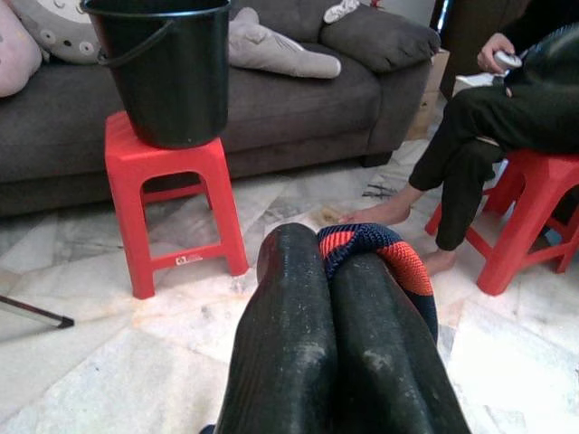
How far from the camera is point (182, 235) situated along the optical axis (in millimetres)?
1219

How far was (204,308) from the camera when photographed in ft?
3.286

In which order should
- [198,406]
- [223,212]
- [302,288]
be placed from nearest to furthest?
[302,288] → [198,406] → [223,212]

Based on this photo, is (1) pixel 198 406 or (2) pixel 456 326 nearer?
(1) pixel 198 406

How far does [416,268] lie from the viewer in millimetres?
82

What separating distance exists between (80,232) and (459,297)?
4.008ft

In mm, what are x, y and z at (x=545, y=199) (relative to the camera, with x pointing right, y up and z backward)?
(630, 41, -905)

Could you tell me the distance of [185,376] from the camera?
0.855 m

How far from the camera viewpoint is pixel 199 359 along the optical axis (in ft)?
2.920

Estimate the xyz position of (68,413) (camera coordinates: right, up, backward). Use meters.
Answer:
(-0.482, -0.424, -0.777)

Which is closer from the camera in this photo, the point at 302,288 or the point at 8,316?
the point at 302,288

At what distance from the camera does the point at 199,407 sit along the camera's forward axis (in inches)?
31.68

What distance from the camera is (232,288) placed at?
41.73 inches

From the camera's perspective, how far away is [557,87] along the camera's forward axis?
0.821 meters

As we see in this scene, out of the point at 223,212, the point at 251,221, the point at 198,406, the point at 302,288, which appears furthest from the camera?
the point at 251,221

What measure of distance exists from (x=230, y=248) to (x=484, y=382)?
2.431 ft

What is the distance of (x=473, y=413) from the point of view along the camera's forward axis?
0.841 metres

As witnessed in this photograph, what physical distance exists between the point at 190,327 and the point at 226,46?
69.5 centimetres

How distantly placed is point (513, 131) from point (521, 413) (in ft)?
2.150

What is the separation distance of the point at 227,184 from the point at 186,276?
1.072 ft

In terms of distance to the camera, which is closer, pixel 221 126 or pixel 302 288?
pixel 302 288

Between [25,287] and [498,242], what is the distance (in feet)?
4.412

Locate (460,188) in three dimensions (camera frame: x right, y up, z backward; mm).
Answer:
(431, 70, -936)
